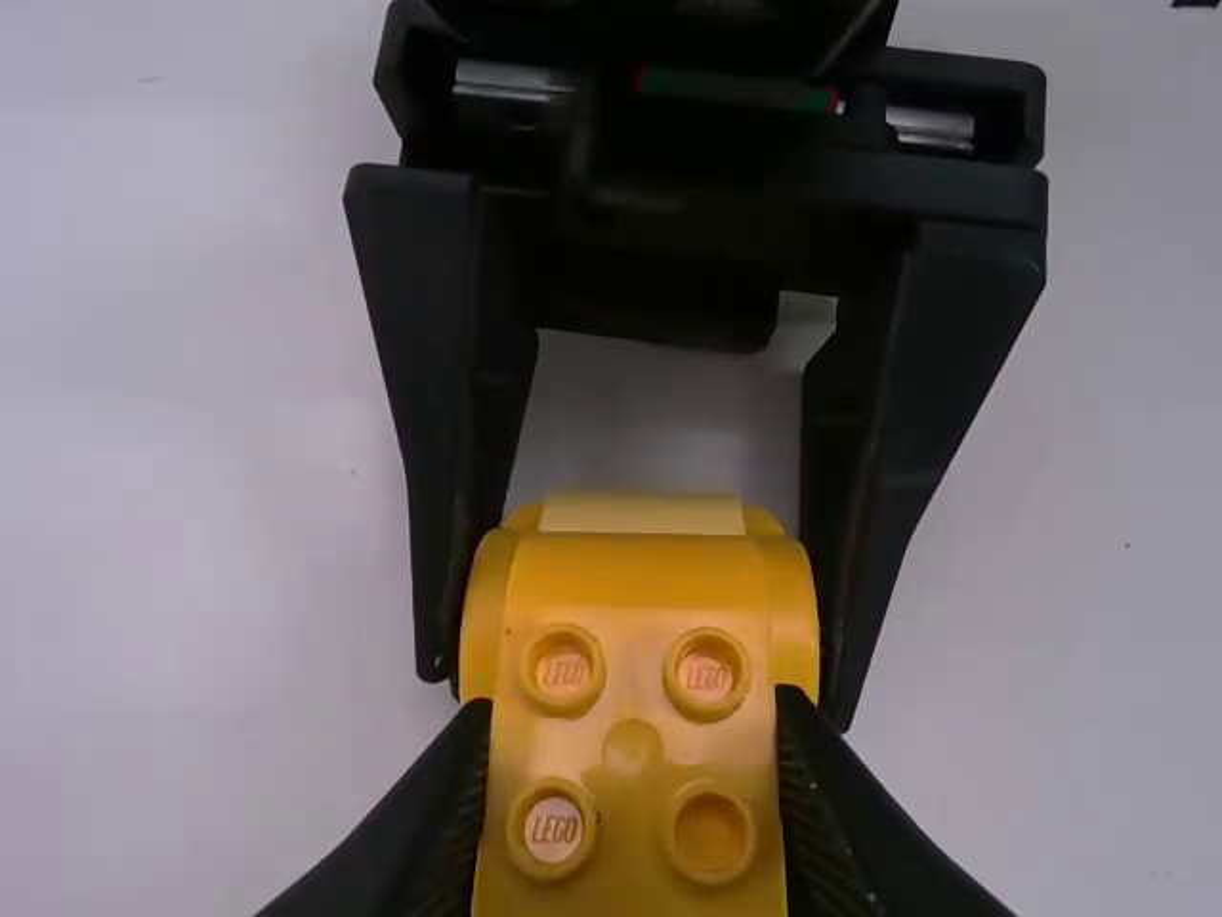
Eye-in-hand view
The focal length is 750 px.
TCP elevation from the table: 0.040 m
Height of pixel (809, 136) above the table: 0.070 m
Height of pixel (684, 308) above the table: 0.021 m
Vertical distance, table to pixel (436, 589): 0.031 m
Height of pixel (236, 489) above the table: 0.000 m
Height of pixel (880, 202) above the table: 0.067 m
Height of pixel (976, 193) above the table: 0.067 m
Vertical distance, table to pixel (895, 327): 0.058 m
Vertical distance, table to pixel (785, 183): 0.067 m
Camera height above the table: 0.140 m
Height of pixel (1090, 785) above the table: 0.000 m
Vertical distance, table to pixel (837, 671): 0.026 m
